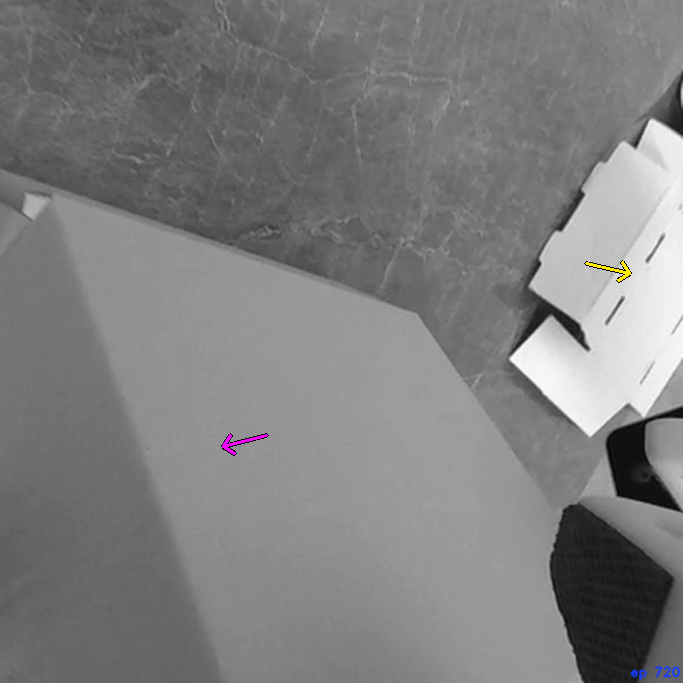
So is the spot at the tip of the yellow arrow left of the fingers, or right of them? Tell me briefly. My answer: right.
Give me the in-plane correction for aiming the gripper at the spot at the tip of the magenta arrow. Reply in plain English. 0.5 centimetres left and 0.4 centimetres up to line up with the spot at the tip of the magenta arrow.
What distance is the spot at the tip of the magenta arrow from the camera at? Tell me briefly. 10.2 centimetres or so.
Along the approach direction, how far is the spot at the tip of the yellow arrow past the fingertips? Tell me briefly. About 29.0 centimetres.
